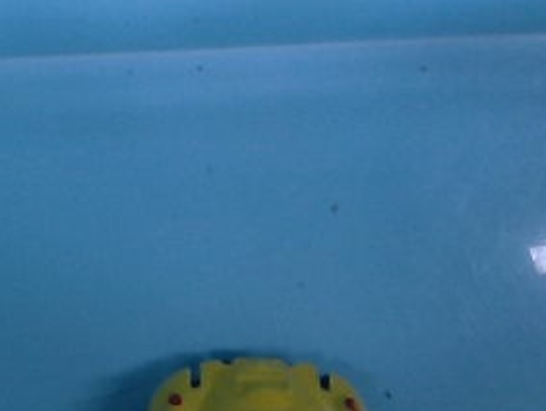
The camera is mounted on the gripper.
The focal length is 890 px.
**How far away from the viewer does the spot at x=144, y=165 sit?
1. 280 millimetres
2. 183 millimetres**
2. 183 millimetres

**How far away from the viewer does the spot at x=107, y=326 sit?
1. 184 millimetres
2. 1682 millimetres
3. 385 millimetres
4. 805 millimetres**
1. 184 millimetres

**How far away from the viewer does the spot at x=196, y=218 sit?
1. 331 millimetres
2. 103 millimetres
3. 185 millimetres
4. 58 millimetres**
3. 185 millimetres

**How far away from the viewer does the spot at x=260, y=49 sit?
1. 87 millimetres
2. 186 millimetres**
2. 186 millimetres

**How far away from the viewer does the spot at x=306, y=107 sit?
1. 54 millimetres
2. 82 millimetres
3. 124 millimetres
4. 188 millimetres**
4. 188 millimetres

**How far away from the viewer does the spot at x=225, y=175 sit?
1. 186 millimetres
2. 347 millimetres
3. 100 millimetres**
1. 186 millimetres

